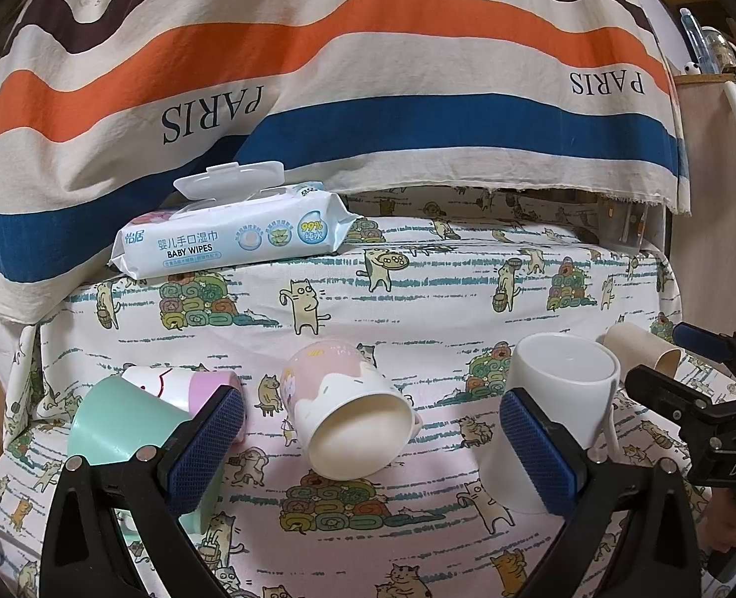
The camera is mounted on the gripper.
**Question:** Tell me the distance from the viewpoint to the point at (165, 182).
**Answer:** 231 mm.

**Question:** Along the camera's viewing axis, how much farther is the point at (184, 75) than the point at (595, 437)?
**Answer:** Depth difference is 33 mm.

**Question:** please estimate depth for the point at (206, 349)
**Answer:** The point at (206, 349) sits about 253 mm away.

**Question:** Can you tell how far the point at (185, 427) is from the camera?
**Answer:** About 79 mm from the camera.

**Question:** From where the camera stands, is the point at (387, 230) or the point at (545, 213) closer?
**Answer:** the point at (387, 230)

